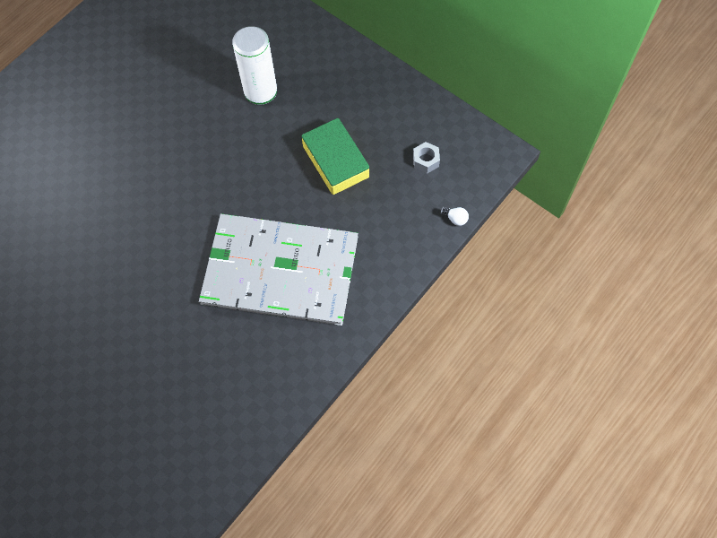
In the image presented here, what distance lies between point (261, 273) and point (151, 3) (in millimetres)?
543

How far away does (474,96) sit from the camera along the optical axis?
1846 mm

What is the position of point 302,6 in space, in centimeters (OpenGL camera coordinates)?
(-9.4, 44.1, -144.7)

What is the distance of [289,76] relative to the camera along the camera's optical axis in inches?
54.82

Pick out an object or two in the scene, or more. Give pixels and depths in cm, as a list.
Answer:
- book [280,269]: 124.6 cm
- can [254,65]: 127.2 cm
- sponge [335,156]: 129.6 cm
- bulb [456,215]: 126.3 cm

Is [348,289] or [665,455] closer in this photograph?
[348,289]

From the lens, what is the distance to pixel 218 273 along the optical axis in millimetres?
1245

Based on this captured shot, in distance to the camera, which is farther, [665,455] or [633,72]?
[633,72]

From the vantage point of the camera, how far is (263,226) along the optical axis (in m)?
1.274

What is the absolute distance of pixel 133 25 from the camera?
4.712 feet

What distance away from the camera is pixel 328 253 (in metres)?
1.255

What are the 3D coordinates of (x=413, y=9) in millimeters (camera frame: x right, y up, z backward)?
(112, 529, -1753)

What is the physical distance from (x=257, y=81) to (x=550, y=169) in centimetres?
79.7

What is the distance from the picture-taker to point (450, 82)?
186.7cm

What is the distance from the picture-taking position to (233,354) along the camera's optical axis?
1211 millimetres

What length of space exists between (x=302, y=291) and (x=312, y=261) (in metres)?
0.049

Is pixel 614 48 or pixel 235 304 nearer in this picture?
pixel 235 304

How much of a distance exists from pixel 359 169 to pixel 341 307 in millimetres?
214
